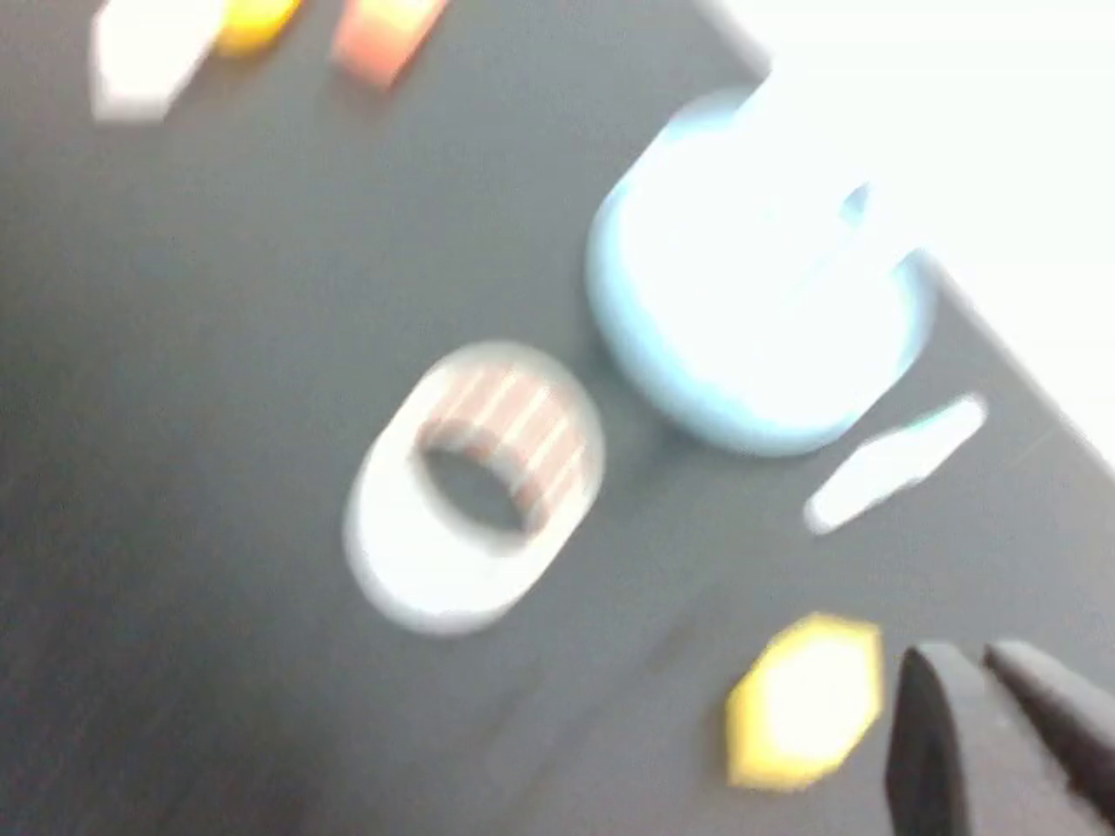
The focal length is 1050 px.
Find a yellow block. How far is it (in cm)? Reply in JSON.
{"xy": [807, 704], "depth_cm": 47.4}
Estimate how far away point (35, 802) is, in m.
0.37
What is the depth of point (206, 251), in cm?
50.6
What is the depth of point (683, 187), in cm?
62.5
